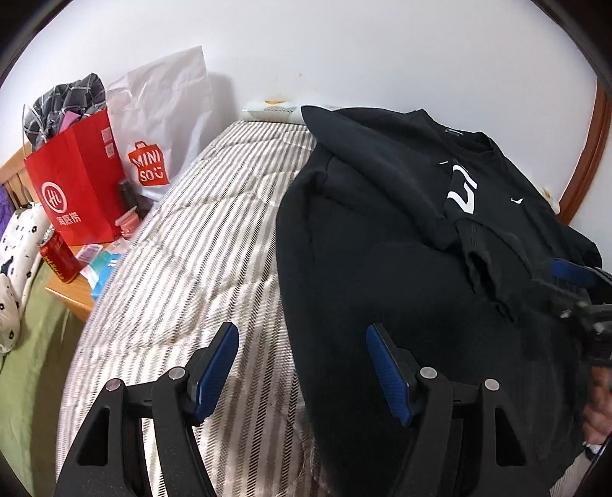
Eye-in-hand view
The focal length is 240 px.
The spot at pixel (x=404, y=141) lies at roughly 317 millimeters from the camera.
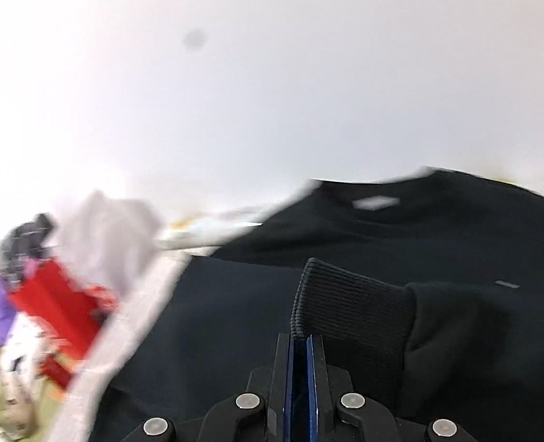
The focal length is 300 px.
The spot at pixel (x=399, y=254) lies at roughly 291 millimeters from the camera.
